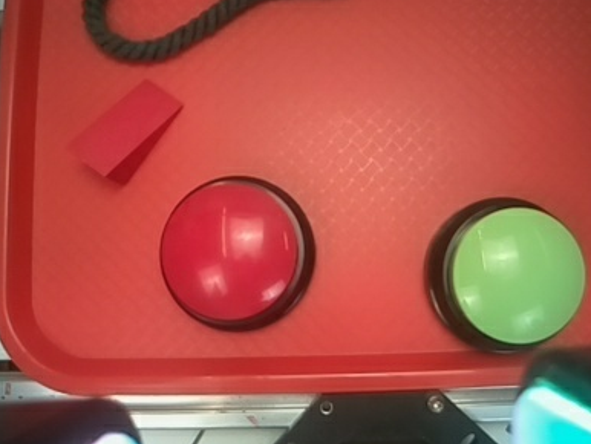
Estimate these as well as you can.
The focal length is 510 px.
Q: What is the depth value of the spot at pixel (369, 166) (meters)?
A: 0.298 m
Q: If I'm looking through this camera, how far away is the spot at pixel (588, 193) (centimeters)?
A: 28.8 cm
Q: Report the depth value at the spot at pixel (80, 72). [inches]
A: 12.5 in
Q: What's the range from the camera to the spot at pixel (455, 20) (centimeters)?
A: 30.7 cm
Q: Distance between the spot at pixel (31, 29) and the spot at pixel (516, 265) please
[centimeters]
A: 31.8 cm
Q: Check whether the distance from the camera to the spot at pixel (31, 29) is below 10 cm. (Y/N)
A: N
